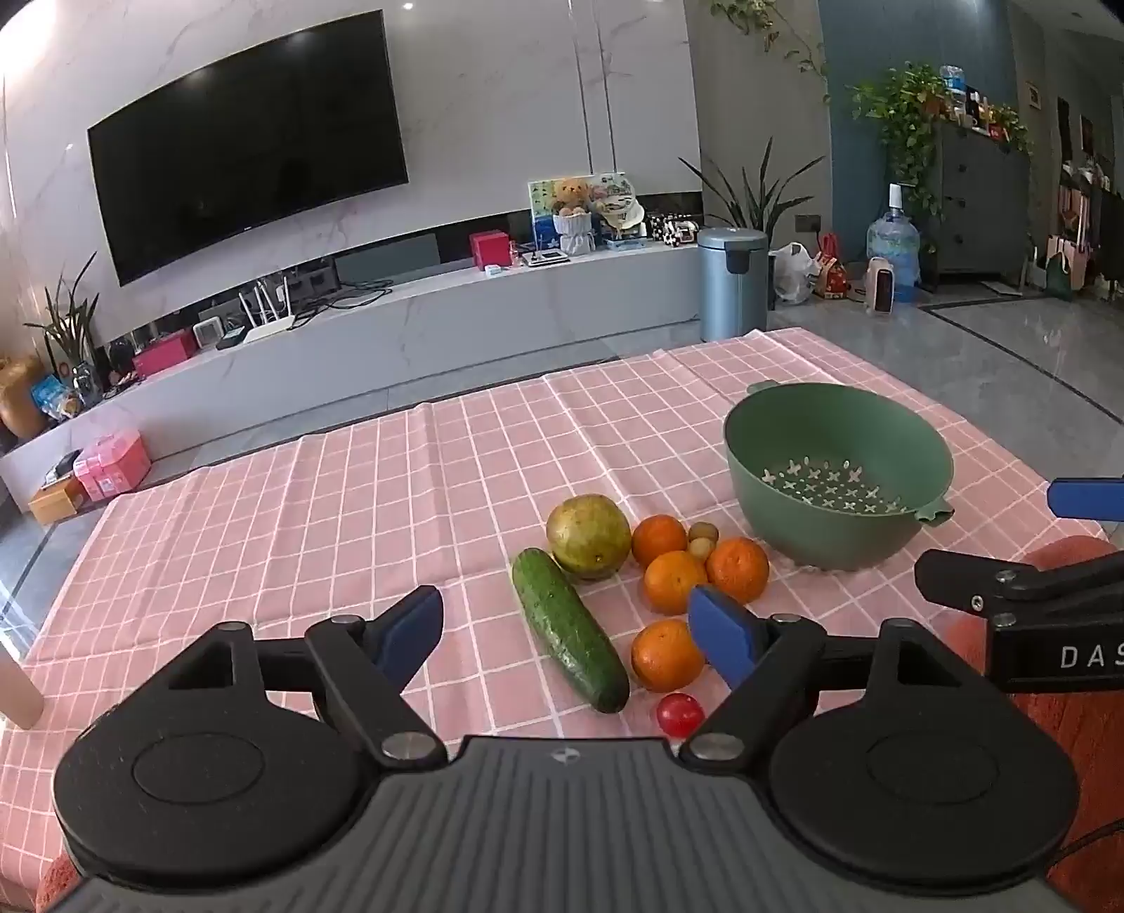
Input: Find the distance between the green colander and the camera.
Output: about 459 mm
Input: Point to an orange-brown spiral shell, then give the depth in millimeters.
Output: This image doesn't seem to have an orange-brown spiral shell in it.
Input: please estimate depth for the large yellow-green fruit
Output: about 365 mm
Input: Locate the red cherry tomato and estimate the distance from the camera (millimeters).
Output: (680, 713), 276 mm
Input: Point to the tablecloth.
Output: (317, 506)
